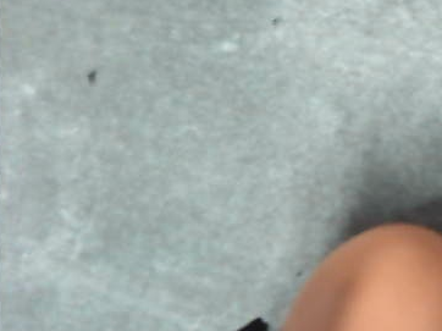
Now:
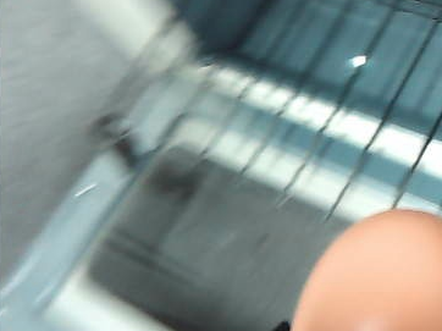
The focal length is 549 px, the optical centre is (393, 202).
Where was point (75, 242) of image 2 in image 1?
out of view
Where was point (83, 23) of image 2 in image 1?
out of view
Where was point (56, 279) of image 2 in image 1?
out of view
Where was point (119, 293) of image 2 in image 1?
out of view
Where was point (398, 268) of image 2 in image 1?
moved
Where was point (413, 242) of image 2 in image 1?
moved
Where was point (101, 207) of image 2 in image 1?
out of view
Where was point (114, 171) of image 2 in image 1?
out of view
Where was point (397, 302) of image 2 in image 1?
moved
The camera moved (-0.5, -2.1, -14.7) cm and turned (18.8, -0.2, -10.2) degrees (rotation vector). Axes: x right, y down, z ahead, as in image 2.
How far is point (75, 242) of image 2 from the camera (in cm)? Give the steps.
Same point in image 1: out of view, so can't triangulate
Depth ≈ 33.3 cm
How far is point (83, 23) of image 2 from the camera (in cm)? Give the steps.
Same point in image 1: out of view, so can't triangulate
Depth ≈ 41.2 cm
